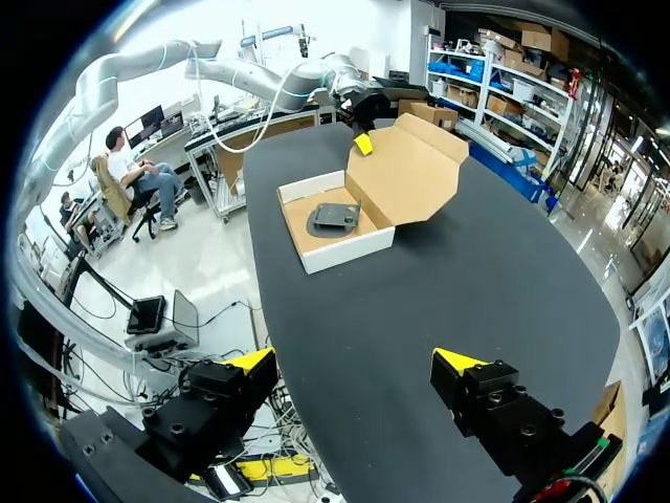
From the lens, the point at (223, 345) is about 88.1 cm away.
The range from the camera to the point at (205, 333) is 90.7 cm.
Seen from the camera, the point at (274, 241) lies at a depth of 36.9 cm.
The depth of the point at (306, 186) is 41.1 cm.
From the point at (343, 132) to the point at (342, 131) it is 1.6 cm.
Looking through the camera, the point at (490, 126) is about 198.0 cm away.
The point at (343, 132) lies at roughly 69.9 cm from the camera.
